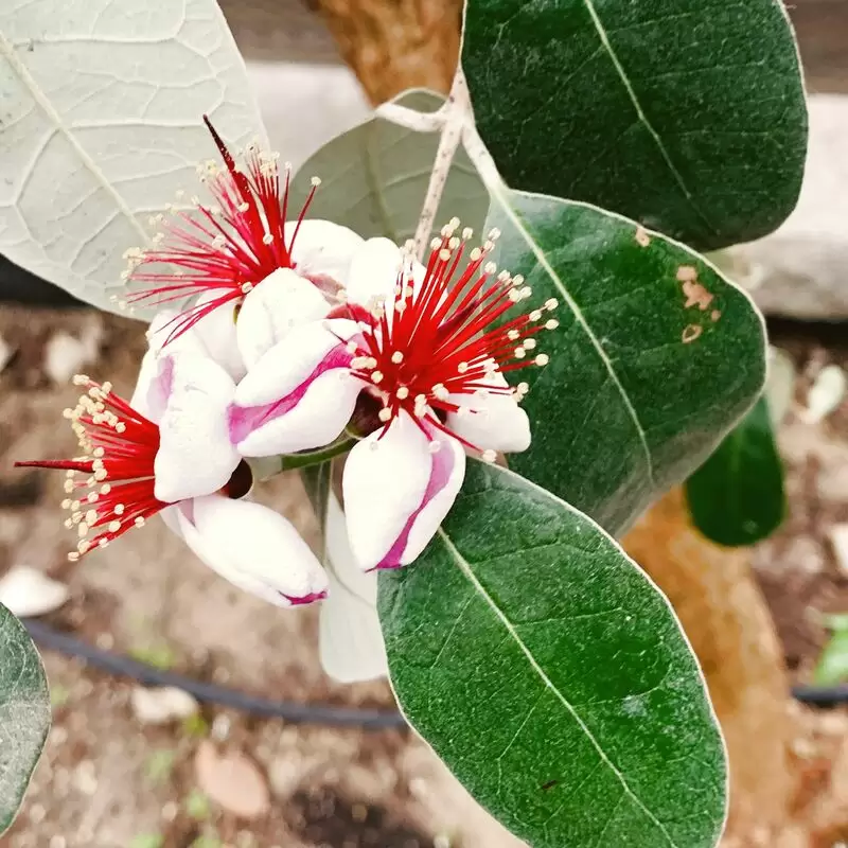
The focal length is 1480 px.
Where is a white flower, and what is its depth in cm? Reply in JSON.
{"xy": [399, 387], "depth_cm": 18.1}
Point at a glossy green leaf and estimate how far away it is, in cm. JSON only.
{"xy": [623, 354], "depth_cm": 19.8}
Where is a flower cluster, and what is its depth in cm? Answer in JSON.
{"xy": [299, 381], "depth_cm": 17.3}
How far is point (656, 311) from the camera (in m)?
0.197
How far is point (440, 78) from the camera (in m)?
0.260
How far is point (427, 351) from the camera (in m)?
0.183
